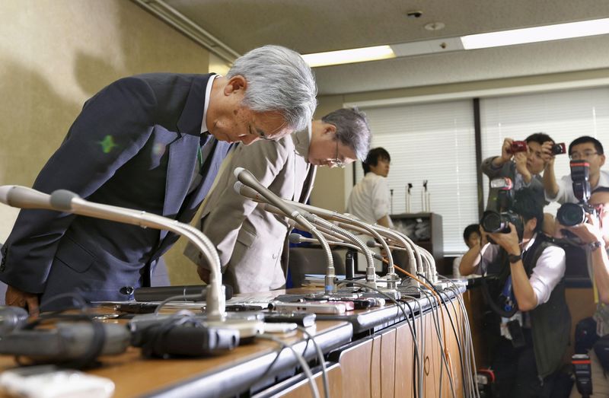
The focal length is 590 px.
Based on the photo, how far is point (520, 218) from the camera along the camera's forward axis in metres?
3.09

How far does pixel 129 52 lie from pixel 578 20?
11.4 ft

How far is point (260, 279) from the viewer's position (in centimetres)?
224

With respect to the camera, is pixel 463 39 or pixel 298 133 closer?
pixel 298 133

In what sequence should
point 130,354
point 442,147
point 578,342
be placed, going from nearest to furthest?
point 130,354 < point 578,342 < point 442,147

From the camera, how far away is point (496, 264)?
3.25m

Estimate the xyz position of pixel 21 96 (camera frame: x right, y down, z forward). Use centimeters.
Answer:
(-168, -61, 348)

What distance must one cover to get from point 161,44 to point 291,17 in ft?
3.50

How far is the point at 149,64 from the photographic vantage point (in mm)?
4543

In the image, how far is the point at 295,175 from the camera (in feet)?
7.67

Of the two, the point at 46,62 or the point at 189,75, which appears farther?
the point at 46,62

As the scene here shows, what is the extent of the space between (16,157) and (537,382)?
3152mm

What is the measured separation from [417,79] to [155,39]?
2.80 metres

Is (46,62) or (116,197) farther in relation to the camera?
(46,62)

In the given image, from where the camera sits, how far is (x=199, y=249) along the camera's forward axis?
0.73 meters

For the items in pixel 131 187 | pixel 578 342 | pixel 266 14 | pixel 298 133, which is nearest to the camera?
pixel 131 187

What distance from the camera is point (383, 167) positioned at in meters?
5.40

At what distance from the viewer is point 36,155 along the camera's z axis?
141 inches

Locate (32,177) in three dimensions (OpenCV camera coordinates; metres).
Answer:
(-1.65, -0.13, 3.56)

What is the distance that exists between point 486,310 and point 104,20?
314 centimetres

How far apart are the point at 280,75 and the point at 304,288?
3.53 feet

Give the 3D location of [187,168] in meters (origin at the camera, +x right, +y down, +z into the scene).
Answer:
(-0.29, -0.07, 1.44)

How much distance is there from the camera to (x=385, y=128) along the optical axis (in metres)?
6.70
